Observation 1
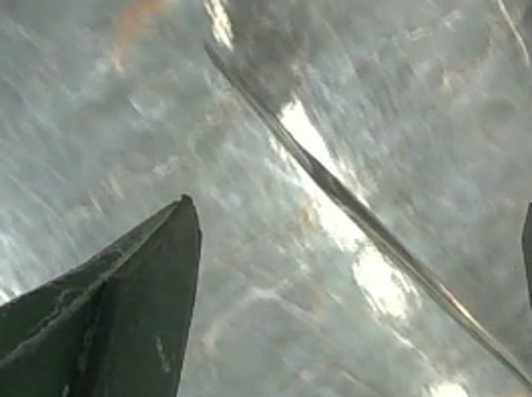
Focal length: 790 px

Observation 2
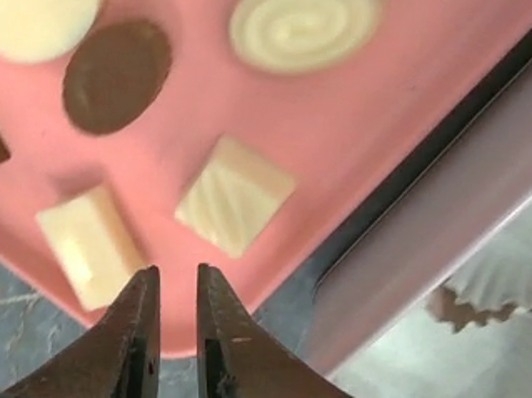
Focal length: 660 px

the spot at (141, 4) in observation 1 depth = 9.6 inches.
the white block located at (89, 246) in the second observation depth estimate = 7.6 inches.
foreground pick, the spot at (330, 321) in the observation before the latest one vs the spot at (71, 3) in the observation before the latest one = The spot at (71, 3) in the observation before the latest one.
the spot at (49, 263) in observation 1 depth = 10.5 inches.
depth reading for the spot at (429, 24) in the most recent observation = 6.6 inches.
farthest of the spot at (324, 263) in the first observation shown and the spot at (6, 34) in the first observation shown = The spot at (324, 263) in the first observation shown.
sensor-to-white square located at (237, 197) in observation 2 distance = 7.1 inches.
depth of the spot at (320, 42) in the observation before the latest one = 10.1 inches.
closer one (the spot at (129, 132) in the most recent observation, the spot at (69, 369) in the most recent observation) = The spot at (69, 369) in the most recent observation.
